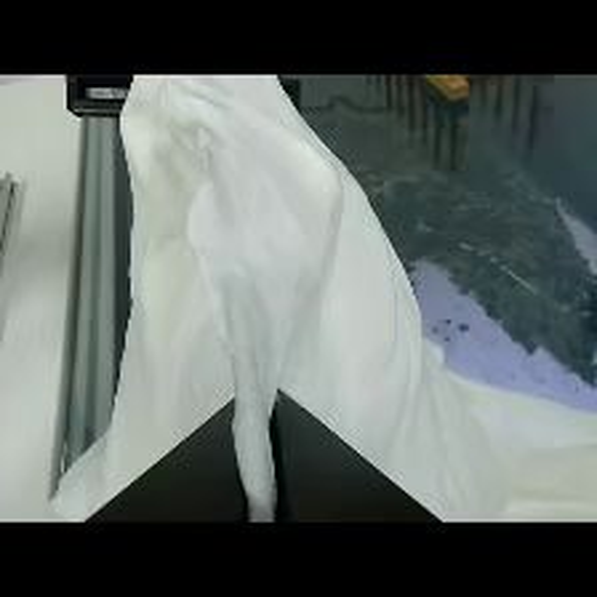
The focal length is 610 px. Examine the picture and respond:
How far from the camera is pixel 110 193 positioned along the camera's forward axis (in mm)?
716

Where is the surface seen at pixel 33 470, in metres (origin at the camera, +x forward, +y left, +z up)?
(0.459, 0.169, -0.104)

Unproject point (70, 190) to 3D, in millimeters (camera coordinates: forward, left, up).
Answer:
(728, 223, 168)

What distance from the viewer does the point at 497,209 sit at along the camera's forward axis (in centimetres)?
54.2

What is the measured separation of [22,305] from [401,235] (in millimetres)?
366

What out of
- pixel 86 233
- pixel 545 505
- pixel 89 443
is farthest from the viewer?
pixel 86 233

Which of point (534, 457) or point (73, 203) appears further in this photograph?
point (73, 203)

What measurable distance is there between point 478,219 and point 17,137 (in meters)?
0.645

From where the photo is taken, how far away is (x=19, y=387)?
20.56 inches

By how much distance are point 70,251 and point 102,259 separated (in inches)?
1.64

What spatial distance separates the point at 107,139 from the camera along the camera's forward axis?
80.1 centimetres

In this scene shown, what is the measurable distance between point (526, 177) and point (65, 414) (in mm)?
457

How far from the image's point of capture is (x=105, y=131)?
32.19 inches

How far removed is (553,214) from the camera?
52.2 centimetres

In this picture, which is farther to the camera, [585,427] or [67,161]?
[67,161]

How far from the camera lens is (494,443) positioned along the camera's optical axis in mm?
370

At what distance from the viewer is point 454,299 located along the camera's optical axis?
0.477m

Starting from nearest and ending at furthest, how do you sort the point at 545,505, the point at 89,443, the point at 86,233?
the point at 545,505, the point at 89,443, the point at 86,233

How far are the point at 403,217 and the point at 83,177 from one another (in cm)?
40.5

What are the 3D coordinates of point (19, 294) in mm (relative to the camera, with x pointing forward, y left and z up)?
(610, 238, 37)

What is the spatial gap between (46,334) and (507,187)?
0.442m

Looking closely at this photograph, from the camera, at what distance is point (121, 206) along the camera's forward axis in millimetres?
692

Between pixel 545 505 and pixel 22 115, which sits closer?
pixel 545 505
